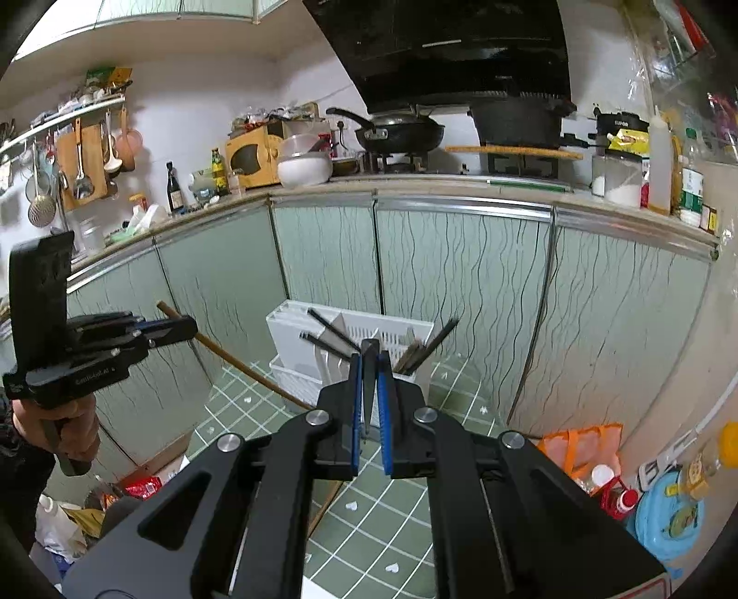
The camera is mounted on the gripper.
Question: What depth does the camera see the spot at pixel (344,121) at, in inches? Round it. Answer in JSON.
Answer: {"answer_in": 50}

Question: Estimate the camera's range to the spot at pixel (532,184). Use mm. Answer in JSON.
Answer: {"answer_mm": 529}

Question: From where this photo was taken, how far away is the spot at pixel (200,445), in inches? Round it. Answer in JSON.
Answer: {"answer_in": 15}

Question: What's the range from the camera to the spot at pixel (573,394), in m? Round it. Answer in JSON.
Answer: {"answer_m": 0.57}

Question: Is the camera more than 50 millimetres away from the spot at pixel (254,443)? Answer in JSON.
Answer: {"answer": true}

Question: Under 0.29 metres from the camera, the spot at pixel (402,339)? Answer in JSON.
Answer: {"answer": false}

